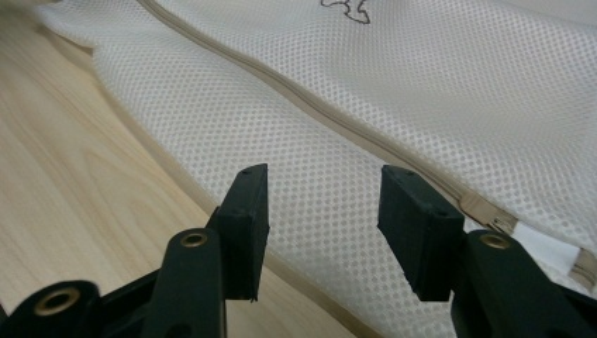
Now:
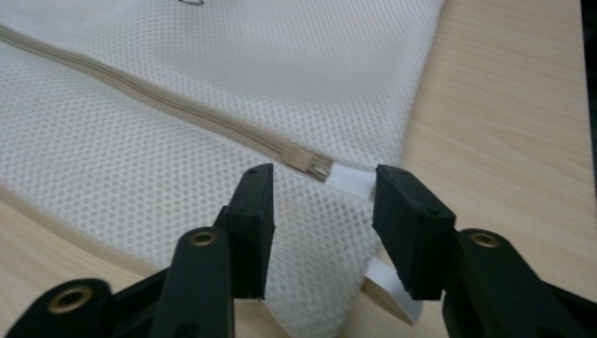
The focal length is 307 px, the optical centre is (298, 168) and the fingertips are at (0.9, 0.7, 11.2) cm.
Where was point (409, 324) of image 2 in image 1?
out of view
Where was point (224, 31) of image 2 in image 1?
[390, 54]
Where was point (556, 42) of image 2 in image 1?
out of view
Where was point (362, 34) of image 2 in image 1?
[539, 78]
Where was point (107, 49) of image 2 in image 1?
[279, 57]
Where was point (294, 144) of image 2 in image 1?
[474, 192]
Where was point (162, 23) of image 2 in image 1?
[332, 38]
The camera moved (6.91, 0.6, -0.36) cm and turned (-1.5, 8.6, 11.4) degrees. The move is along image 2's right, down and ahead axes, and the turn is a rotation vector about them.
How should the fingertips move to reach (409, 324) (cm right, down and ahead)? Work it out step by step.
In image 1: out of view, so can't triangulate
Depth ≈ 13.0 cm
Right of the camera = (x − centre x) × depth ÷ focal length = (409 − 298) × 13.0 ÷ 307 = 4.7 cm
Down from the camera = (y − centre y) × depth ÷ focal length = (324 − 168) × 13.0 ÷ 307 = 6.6 cm
From the fingertips = (right, down, depth) − fingertips = (4.7, 6.6, 13.0) − (0.9, 0.7, 11.2) = (3.8, 5.9, 1.8) cm
If I closed now, would that point be between the fingertips? no
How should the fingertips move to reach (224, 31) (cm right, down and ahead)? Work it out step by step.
In image 1: (390, 54)
Lens distortion: small
Without the rotation = (390, 54) rotated by (1.5, -8.6, -11.4) degrees = (318, 37)
Disparity in x = 318 − 224 = 94 px
Pixels from centre = 318 − 298 = 20 px
Depth = (focal length × move right − pixels from centre × move ahead) ÷ disparity = (307 × 6.91 − 20 × (-0.36)) ÷ 94 = (2121.37 − (-7.2)) ÷ 94 = 2128.57 ÷ 94 = 22.6 cm
Right of the camera = (x − centre x) × depth ÷ focal length = (224 − 298) × 22.6 ÷ 307 = -5.4 cm
Down from the camera = (y − centre y) × depth ÷ focal length = (31 − 168) × 22.6 ÷ 307 = -10.1 cm
From the fingertips = (right, down, depth) − fingertips = (-5.4, -10.1, 22.6) − (0.9, 0.7, 11.2) = (-6.3, -10.8, 11.4) cm
If I closed now, would that point be between the fingertips? no
